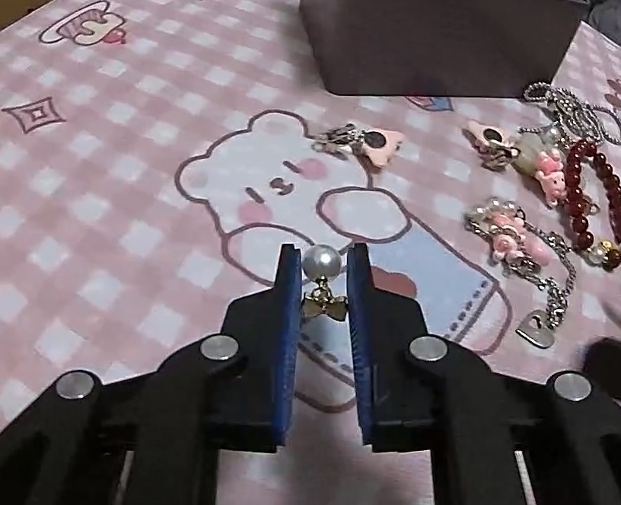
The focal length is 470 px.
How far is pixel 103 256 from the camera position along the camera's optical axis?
5.92 inches

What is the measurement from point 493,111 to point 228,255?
165mm

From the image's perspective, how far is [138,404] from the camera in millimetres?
75

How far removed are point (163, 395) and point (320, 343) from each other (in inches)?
3.13

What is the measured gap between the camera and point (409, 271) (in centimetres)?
16.8

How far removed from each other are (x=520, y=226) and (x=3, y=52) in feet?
0.899

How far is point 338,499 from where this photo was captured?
0.121 metres

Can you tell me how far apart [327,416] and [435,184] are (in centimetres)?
10.9

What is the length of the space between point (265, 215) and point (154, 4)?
16.8 cm

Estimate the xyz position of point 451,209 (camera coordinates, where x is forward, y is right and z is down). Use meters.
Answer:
(0.188, 0.058, -0.016)

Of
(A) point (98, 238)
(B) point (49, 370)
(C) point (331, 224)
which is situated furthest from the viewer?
(C) point (331, 224)

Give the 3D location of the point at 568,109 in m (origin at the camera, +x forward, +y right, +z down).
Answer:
(0.248, 0.159, -0.080)

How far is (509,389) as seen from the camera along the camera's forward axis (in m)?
0.078

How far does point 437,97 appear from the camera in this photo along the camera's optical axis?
0.232 m

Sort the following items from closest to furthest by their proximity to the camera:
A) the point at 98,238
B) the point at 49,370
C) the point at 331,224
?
the point at 49,370 → the point at 98,238 → the point at 331,224

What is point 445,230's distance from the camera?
0.182 metres

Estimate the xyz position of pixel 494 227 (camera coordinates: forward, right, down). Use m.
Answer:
(0.186, 0.076, -0.008)

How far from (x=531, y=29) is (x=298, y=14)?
0.140 m

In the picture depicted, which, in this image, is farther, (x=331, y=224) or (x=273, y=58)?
(x=273, y=58)

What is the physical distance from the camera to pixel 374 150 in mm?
194

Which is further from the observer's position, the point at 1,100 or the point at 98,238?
the point at 1,100

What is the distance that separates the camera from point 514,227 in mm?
188

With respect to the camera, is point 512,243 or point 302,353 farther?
point 512,243
